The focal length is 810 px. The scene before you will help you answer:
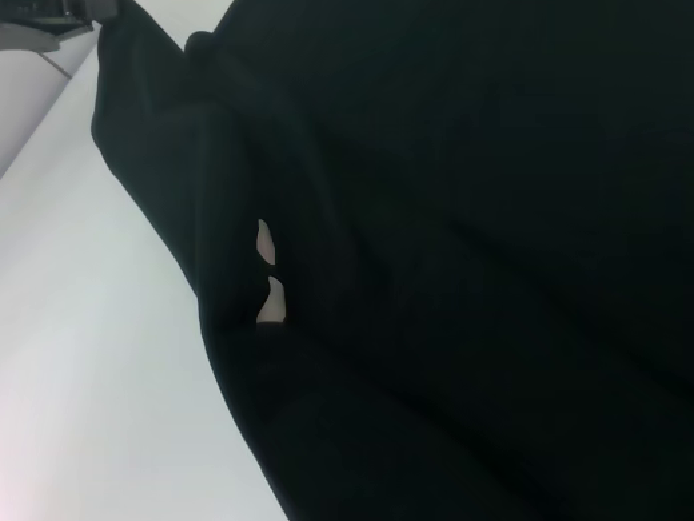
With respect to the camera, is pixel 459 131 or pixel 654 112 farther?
pixel 459 131

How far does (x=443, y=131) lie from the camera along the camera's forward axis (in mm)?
389

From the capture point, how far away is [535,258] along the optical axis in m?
0.329

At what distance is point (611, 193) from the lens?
0.316 m

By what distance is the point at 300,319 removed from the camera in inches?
15.27

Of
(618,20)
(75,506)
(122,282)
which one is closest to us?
(618,20)

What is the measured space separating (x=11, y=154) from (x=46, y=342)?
339mm

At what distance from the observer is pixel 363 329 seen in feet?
1.187

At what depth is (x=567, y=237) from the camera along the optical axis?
1.054 feet

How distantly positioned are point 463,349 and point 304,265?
107 mm

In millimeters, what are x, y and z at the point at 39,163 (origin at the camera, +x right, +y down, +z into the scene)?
(-281, -89, 747)

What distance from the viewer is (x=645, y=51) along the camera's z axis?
332mm

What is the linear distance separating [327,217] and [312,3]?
7.52 inches

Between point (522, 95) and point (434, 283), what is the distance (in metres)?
0.096

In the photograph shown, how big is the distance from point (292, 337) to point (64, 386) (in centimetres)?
19.2

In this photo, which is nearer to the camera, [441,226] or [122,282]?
[441,226]

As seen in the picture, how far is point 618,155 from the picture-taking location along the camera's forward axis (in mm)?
320

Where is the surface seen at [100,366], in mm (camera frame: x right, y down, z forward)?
(-144, 62, 475)

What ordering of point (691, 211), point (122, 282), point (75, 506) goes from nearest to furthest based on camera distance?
1. point (691, 211)
2. point (75, 506)
3. point (122, 282)

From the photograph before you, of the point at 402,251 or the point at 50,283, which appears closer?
the point at 402,251

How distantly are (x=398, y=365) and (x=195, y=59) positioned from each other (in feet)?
1.089

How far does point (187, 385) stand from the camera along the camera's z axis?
1.342 ft

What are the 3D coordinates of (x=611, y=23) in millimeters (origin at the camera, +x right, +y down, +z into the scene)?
(114, -102, 350)
